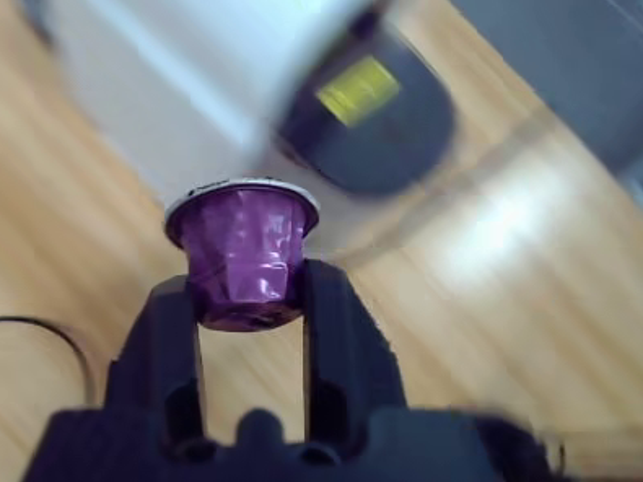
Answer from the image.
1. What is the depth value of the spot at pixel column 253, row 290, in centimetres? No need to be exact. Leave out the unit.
11
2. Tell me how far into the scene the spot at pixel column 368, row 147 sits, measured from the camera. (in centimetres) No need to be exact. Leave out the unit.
25
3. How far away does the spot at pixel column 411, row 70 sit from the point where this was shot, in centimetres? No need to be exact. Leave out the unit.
28
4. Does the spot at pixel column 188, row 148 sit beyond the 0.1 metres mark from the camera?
yes
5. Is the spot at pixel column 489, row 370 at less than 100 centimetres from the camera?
yes
